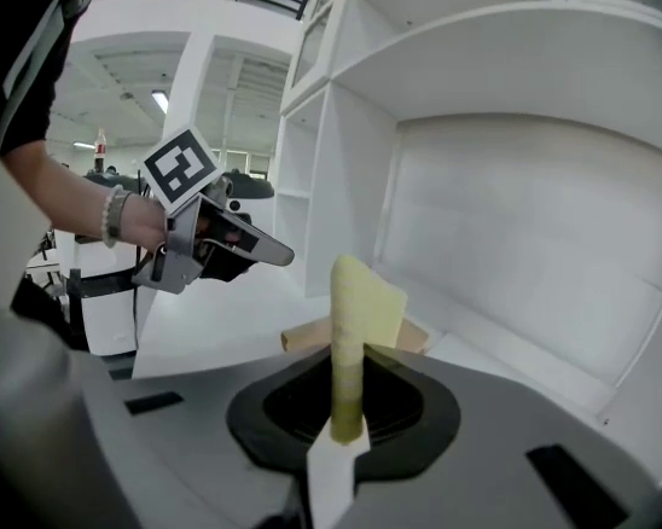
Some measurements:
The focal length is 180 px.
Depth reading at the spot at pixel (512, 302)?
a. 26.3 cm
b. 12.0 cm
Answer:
a.
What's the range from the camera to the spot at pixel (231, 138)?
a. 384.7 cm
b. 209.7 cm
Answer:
a.
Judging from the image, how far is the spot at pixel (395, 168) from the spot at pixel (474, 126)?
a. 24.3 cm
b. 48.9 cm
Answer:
a.
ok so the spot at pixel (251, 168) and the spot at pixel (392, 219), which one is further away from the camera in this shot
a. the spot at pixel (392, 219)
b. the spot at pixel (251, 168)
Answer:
b.
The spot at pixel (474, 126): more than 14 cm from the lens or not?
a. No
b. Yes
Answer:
b.
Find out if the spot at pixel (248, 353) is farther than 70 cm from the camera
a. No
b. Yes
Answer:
a.
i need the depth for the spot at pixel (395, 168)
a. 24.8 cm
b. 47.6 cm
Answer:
b.
